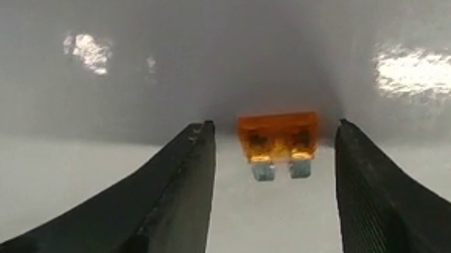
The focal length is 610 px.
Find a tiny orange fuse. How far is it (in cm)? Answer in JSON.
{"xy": [276, 138], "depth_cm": 14.8}
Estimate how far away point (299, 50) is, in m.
0.141
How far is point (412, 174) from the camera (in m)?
0.157
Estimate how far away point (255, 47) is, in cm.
14.1
